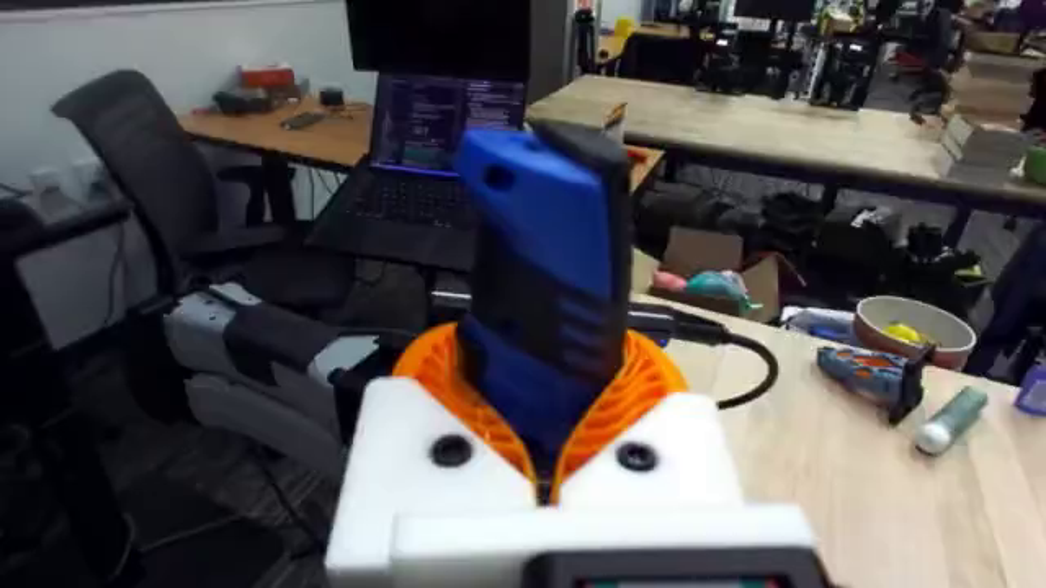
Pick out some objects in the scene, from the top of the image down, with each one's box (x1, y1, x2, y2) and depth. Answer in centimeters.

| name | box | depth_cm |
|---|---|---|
| black office chair | [618, 33, 698, 85] | 403.6 |
| cardboard box | [950, 52, 1046, 127] | 207.4 |
| red box | [240, 65, 296, 88] | 217.9 |
| black office chair | [52, 70, 355, 318] | 158.0 |
| black laptop | [307, 74, 526, 271] | 112.0 |
| cardboard box | [649, 227, 780, 323] | 121.2 |
| blue crumpled packet | [685, 271, 762, 314] | 101.5 |
| yellow object | [884, 322, 930, 345] | 87.0 |
| green tube | [915, 387, 989, 456] | 67.0 |

